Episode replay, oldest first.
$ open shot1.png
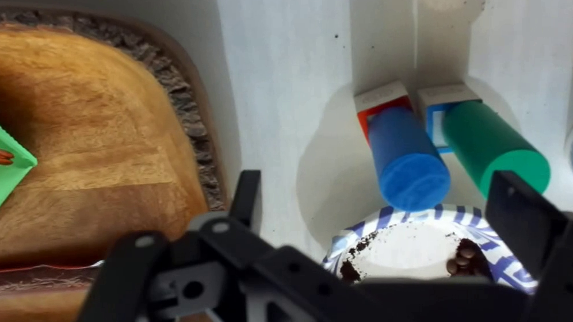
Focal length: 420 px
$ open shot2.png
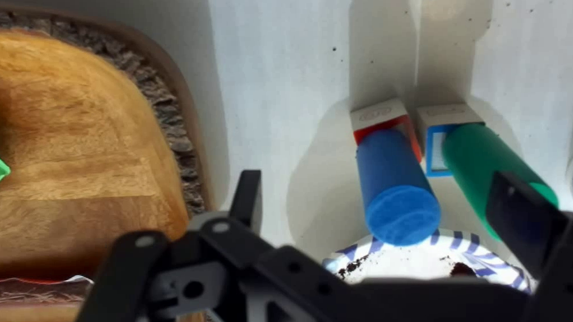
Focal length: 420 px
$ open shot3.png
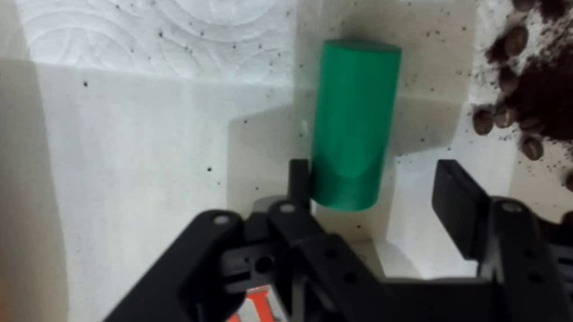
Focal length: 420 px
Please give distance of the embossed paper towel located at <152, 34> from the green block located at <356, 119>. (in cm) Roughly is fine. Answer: 8
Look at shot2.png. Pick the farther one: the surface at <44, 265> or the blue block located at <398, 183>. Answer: surface at <44, 265>
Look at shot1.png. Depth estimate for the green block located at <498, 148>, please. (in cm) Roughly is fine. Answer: 17
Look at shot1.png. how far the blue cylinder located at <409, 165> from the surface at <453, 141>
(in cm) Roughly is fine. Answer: 5
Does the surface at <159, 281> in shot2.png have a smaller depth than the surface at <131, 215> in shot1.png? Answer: yep
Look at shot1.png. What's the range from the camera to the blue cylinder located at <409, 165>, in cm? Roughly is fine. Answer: 18
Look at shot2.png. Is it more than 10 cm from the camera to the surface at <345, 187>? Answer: yep
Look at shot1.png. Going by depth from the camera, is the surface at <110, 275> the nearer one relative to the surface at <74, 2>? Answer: yep
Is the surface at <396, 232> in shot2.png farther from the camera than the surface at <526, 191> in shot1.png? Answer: yep
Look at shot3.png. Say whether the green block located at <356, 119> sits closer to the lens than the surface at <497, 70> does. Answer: yep
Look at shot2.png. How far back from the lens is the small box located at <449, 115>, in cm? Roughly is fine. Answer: 22
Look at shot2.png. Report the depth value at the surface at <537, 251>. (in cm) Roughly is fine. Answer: 13
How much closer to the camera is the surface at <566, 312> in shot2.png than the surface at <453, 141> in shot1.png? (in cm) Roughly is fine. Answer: 13
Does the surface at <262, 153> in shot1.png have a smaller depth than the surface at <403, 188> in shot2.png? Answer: nope
